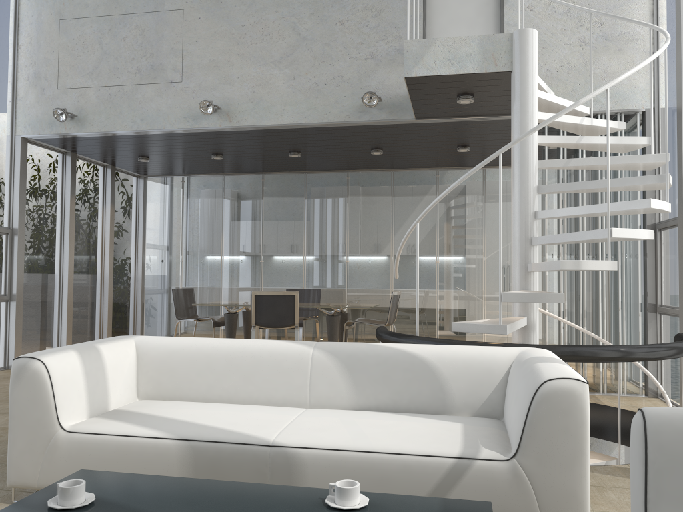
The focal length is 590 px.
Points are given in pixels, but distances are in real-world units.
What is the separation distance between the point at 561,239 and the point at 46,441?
334cm

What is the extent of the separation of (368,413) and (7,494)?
71.8 inches

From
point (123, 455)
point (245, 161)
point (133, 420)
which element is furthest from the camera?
point (245, 161)

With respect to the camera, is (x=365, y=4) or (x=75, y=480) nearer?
(x=75, y=480)

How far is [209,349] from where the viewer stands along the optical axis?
133 inches

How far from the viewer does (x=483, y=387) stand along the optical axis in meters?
3.03

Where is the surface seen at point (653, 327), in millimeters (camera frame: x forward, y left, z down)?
(5480, -2889, 664)

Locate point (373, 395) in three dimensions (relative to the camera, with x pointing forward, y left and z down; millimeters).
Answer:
(3134, -171, 740)

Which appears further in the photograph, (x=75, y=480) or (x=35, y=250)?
(x=35, y=250)

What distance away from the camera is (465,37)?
184 inches

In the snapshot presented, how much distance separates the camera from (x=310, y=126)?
6253mm

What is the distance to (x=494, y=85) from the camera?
4.94 meters

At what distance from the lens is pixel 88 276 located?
8.30 m

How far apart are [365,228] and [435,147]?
1974 mm

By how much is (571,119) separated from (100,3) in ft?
17.4

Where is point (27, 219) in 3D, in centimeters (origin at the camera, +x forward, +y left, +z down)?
(711, 378, -45)

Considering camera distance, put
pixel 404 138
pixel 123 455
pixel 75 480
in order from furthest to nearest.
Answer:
pixel 404 138
pixel 123 455
pixel 75 480

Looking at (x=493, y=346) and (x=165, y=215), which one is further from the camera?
(x=165, y=215)

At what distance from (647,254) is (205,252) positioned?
247 inches

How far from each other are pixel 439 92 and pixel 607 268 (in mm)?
2276

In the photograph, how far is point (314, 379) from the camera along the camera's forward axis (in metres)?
3.21

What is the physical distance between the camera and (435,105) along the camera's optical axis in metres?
5.52

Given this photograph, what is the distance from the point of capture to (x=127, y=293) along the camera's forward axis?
9275 millimetres
